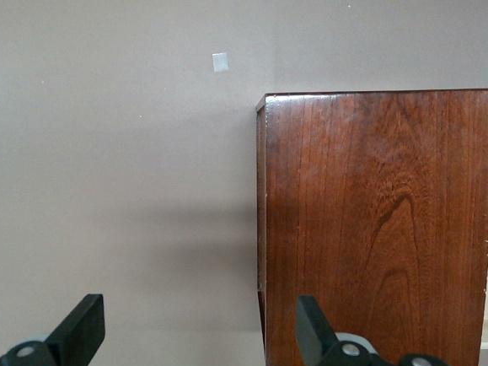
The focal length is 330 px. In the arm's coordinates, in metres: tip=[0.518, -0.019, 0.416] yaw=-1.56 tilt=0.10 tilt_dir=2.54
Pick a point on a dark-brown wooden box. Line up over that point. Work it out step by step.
Dark-brown wooden box: pixel (369, 227)
Spot straight below the gripper: (229, 172)
Offset right in the image ≈ 0.167 m
Offset up in the image ≈ -0.031 m
Image right, in the arm's axes = (cos(yaw), sin(yaw)) = (cos(-1.56), sin(-1.56)) = (0.011, -1.000)
Image up, in the arm's axes = (-sin(yaw), cos(yaw)) = (1.000, 0.011)
Move = offset right × image right + offset up × image up = 0.167 × (0.011, -1.000) + (-0.031) × (1.000, 0.011) = (-0.029, -0.167) m
Target = tip + move = (0.518, -0.019) + (-0.029, -0.167) = (0.489, -0.186) m
Distance to move = √((-0.029)² + (-0.167)²) = 0.169 m
Lined up to begin with (within 0.02 m)? 0.169 ≥ 0.02, so no
